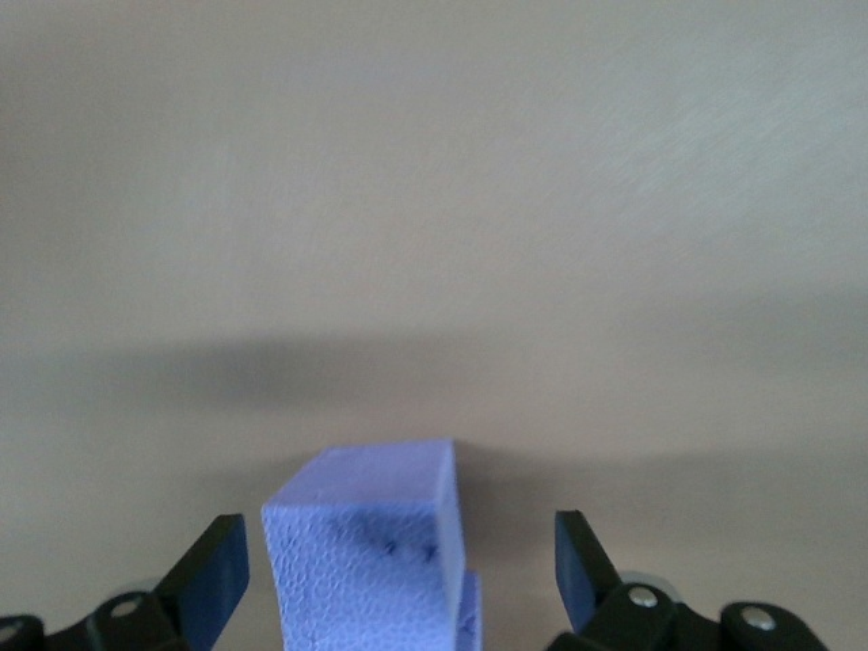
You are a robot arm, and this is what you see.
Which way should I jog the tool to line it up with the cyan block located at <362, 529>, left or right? Pretty sure it's left.
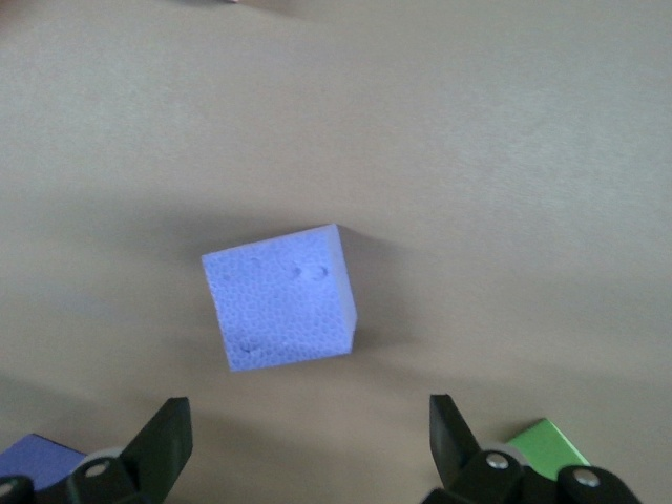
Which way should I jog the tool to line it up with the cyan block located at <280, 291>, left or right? Pretty sure it's left.
